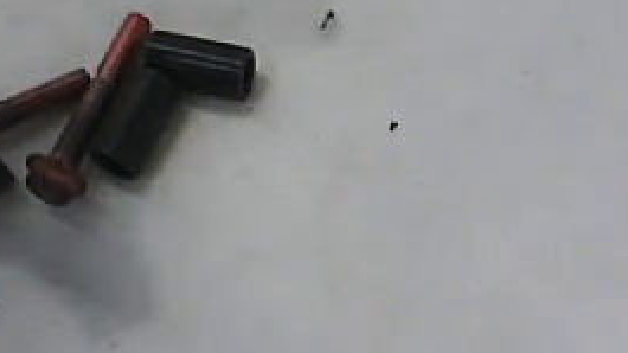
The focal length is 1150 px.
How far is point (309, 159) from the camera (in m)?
0.38
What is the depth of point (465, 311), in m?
0.36
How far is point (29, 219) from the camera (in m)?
0.38
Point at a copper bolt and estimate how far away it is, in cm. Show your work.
Location: (55, 178)
Edges: (45, 202), (114, 36)
Span in the image = √((114 − 45)² + (202 − 36)²) = 180 px
Real span ≈ 6.1 cm
Distance = focal length × real span / span in the image = 1150 × 6.1 / 180 = 39.0 cm
